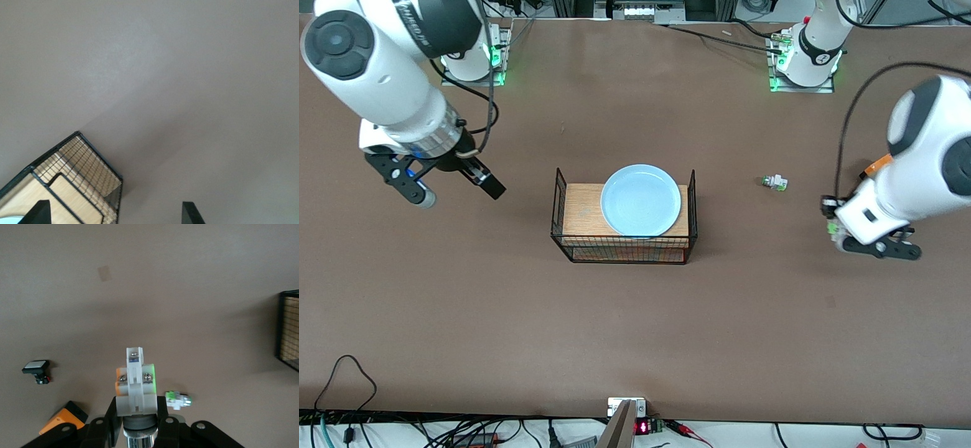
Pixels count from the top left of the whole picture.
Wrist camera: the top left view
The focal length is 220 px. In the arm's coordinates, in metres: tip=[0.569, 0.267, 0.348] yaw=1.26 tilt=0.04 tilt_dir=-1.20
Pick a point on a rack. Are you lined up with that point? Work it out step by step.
Rack: pixel (71, 197)
Going straight down, the gripper lands at: (131, 130)
Error right in the picture ~ -0.098 m
Error up in the picture ~ -0.088 m
Picture right, in the arm's axes = (cos(yaw), sin(yaw)) = (cos(1.26), sin(1.26)) = (0.306, 0.952)
Picture up, in the arm's axes = (-sin(yaw), cos(yaw)) = (-0.952, 0.306)
Move = error right * picture right + error up * picture up = -0.098 * (0.306, 0.952) + (-0.088) * (-0.952, 0.306) = (0.054, -0.120) m
Goal = tip + move = (0.569, 0.267) + (0.054, -0.120) = (0.623, 0.147) m
Length of the move = sqrt(0.054**2 + (-0.120)**2) = 0.132 m
Lined up (within 0.02 m)? 0.132 >= 0.02, so no
